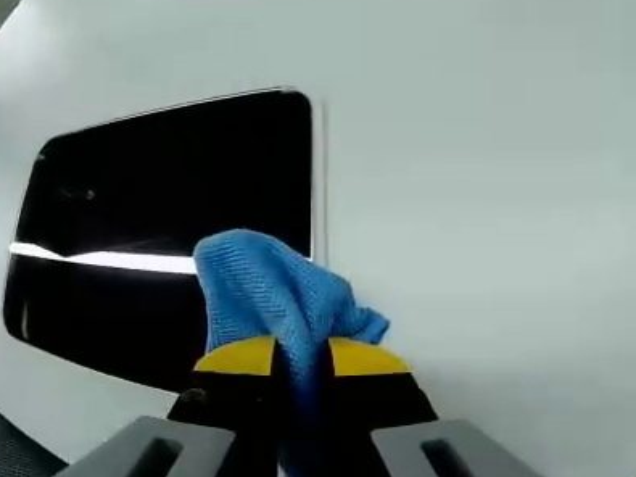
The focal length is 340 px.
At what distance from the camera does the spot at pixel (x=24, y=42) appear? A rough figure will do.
Close to 29 cm.
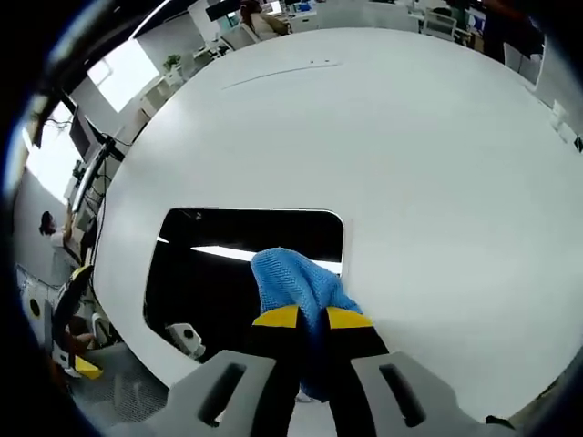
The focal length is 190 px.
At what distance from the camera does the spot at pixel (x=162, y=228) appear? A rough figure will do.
Close to 20 cm.
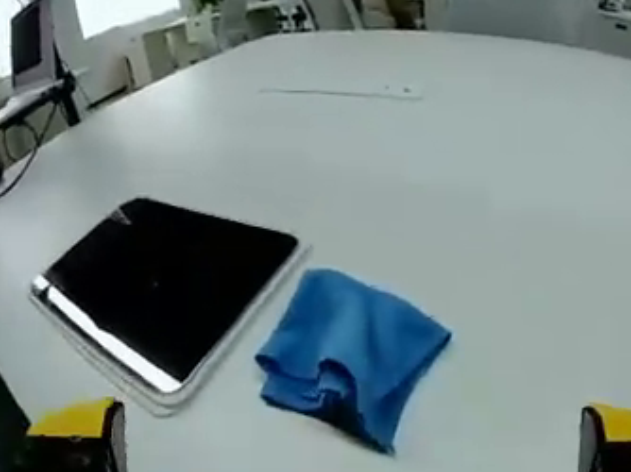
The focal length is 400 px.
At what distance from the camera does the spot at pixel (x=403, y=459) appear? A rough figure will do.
Close to 16 cm.
